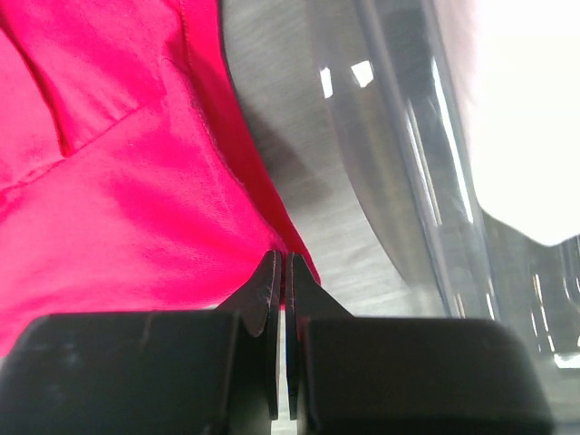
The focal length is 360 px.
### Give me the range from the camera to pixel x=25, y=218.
Approximately 230 millimeters.

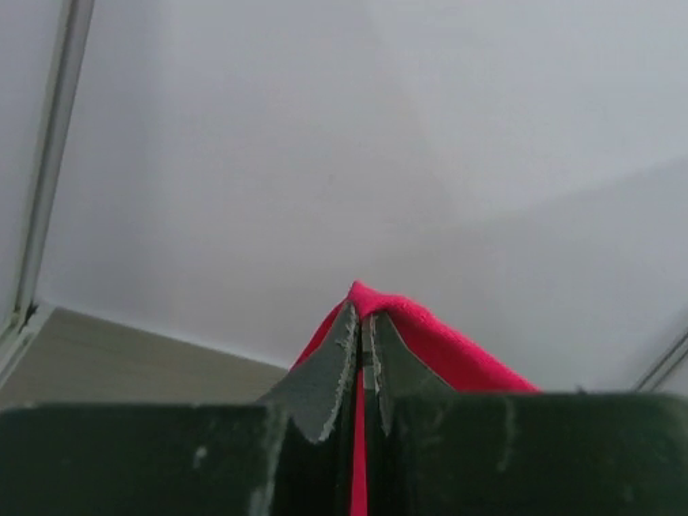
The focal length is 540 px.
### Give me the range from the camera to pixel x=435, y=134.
Approximately 806 millimeters.

